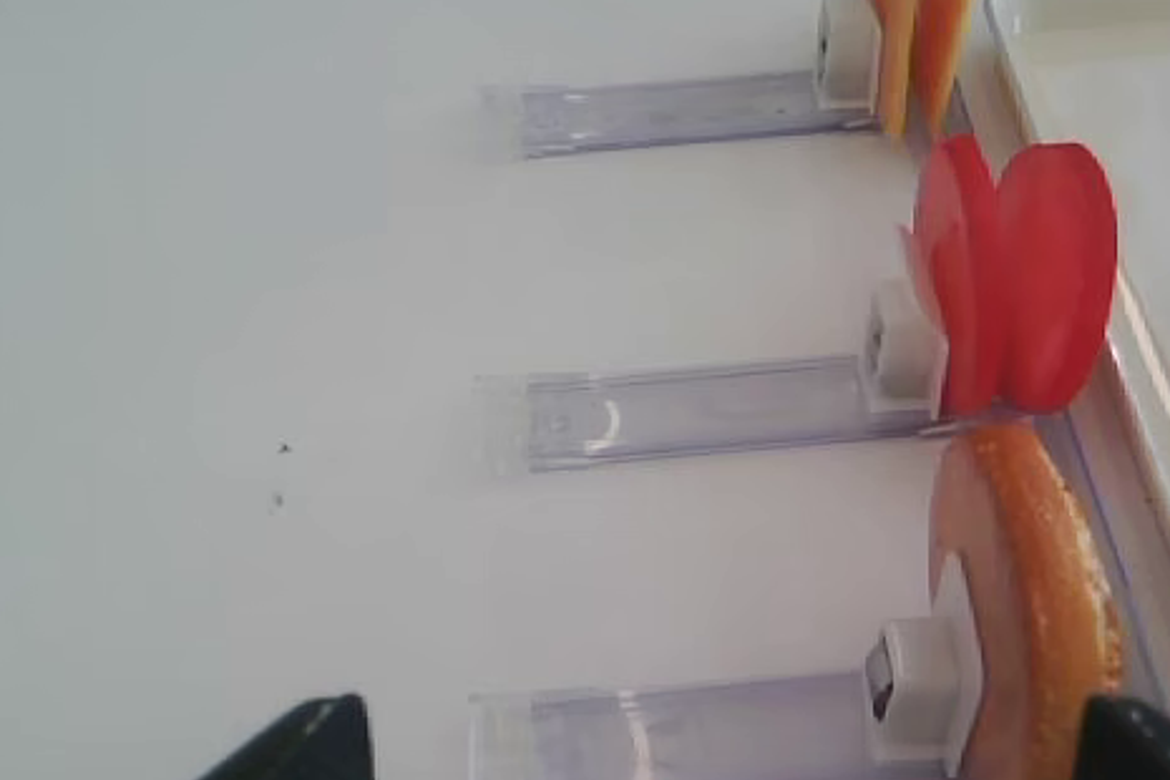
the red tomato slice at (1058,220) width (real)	3 cm.
